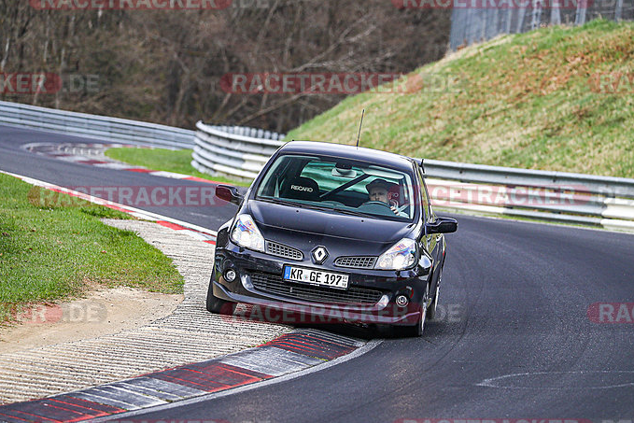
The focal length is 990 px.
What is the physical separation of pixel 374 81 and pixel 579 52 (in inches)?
817

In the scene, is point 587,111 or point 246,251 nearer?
point 246,251

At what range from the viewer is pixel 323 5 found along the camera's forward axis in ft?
176

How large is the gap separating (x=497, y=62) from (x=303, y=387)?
27.6 meters

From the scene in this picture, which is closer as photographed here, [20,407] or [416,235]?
[20,407]

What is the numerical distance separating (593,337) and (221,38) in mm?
44557

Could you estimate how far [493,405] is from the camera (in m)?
6.56

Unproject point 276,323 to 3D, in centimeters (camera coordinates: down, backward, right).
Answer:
(99, -871, -35)

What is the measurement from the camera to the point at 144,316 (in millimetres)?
8795

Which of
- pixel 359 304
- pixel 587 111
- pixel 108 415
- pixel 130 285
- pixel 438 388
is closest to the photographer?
pixel 108 415

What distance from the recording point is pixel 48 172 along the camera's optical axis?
2010 cm

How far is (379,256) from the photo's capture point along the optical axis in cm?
846

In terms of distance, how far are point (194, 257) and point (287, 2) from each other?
42339 mm

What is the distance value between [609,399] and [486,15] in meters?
32.3

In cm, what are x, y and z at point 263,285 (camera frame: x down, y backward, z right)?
(63, -846, -46)

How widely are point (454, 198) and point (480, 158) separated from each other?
6.07 metres

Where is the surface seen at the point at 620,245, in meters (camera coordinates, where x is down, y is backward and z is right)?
(0.55, -16.12, 4.99)

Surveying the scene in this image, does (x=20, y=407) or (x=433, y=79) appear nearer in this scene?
(x=20, y=407)

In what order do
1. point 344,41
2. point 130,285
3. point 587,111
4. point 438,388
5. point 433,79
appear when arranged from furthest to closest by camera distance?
1. point 344,41
2. point 433,79
3. point 587,111
4. point 130,285
5. point 438,388

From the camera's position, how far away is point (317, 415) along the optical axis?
241 inches

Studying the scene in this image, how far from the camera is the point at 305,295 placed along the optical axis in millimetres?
8367

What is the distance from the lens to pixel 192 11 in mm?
51104

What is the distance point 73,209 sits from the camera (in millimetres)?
14631
